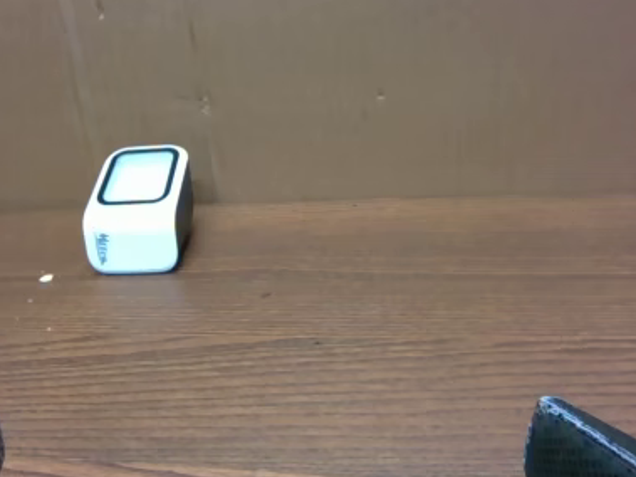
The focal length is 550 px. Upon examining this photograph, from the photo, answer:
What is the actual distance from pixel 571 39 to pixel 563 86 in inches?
1.79

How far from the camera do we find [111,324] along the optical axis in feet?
1.432

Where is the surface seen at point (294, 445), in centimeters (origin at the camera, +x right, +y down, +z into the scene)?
(-1.5, 12.2, 32.3)

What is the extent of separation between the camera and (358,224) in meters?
0.580

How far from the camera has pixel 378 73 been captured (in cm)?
57.8

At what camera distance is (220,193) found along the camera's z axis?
2.124ft

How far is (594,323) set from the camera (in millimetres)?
419

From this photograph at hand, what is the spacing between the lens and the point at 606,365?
0.379 meters

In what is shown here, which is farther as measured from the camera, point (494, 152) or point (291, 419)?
point (494, 152)

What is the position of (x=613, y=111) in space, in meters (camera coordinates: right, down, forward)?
(0.299, -0.130, 0.584)

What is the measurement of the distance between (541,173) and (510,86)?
0.104 metres

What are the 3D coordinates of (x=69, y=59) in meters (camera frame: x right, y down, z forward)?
(-0.282, -0.203, 0.585)

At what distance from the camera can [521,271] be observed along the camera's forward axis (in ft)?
1.596

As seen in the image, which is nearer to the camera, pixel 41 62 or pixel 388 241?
pixel 388 241

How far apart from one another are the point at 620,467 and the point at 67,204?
69.3cm

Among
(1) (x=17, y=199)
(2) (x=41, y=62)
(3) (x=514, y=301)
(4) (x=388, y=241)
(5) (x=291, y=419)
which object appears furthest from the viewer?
(1) (x=17, y=199)

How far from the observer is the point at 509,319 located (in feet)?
1.398

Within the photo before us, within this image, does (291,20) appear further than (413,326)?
Yes

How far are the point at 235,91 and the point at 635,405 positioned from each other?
45.6cm

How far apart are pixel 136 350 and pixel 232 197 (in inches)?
11.02

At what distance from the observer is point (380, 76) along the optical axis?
0.579 metres

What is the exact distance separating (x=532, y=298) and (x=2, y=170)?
617mm

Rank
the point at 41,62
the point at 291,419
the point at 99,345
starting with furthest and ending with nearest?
the point at 41,62 > the point at 99,345 > the point at 291,419
